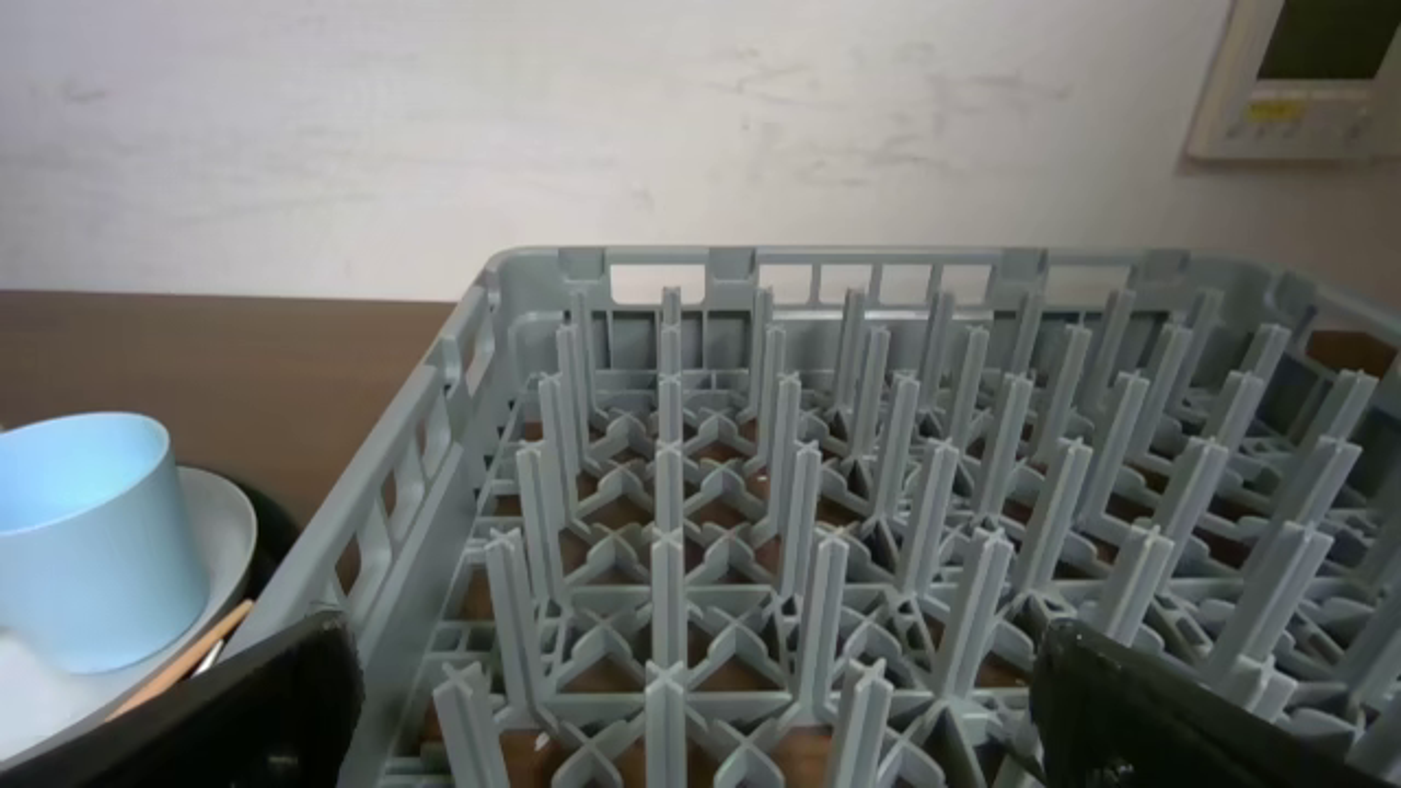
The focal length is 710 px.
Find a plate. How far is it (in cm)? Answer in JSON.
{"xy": [55, 708], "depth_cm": 27.0}
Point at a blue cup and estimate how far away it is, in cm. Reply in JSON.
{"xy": [103, 578], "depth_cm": 25.6}
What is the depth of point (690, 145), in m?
0.56
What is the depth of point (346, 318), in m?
0.61
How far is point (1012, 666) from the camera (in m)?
0.28
